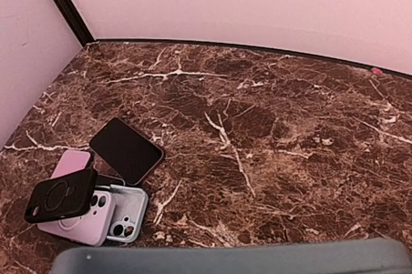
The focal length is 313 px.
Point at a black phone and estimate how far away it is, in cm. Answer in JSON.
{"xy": [126, 149], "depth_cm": 46.9}
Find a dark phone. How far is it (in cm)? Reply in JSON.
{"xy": [232, 269], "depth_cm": 5.1}
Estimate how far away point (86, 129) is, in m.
0.532
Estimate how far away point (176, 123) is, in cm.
48.7
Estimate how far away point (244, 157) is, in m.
0.427
